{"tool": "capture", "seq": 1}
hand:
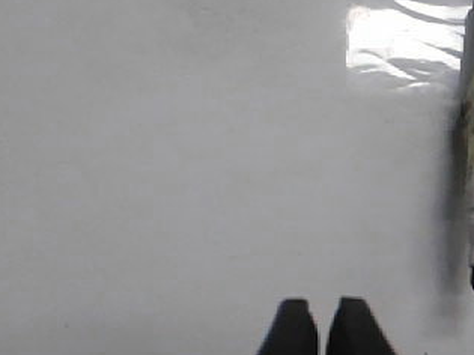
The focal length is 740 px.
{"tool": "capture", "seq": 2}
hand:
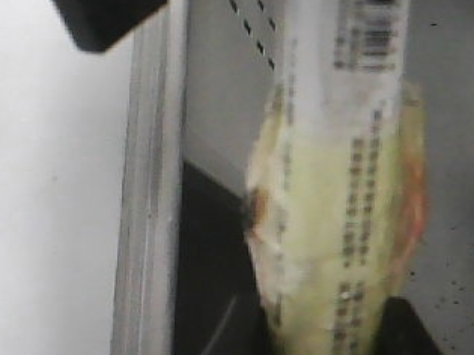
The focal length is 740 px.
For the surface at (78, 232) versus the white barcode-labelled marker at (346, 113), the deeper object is the surface at (78, 232).
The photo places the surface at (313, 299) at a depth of 0.100 m.
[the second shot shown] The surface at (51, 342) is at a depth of 0.233 m.
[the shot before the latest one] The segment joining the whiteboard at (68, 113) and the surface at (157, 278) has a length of 0.068 m.
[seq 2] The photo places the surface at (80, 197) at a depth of 0.244 m.
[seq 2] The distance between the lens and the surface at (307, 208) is 0.096 m.
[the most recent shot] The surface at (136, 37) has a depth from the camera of 0.265 m.
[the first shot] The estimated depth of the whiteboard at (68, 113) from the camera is 0.274 m.
